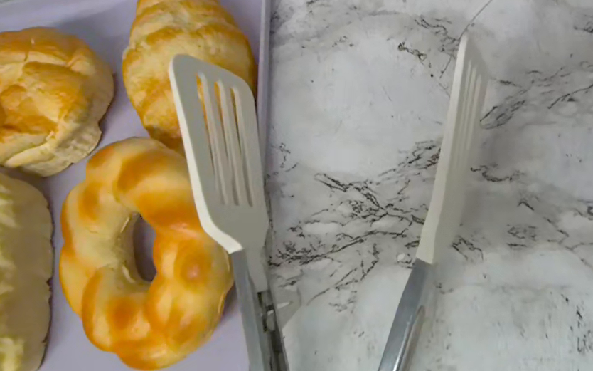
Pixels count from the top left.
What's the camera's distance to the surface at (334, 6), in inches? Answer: It's about 11.6 inches away.
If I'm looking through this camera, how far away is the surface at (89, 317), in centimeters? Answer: Approximately 27.7 centimeters.
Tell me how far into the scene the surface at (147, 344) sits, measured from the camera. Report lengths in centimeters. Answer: Close to 25.8 centimeters.
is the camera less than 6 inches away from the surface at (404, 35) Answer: nope
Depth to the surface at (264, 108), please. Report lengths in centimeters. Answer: 28.4 centimeters, roughly.
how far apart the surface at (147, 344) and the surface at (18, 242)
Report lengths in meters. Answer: Around 0.106 meters.
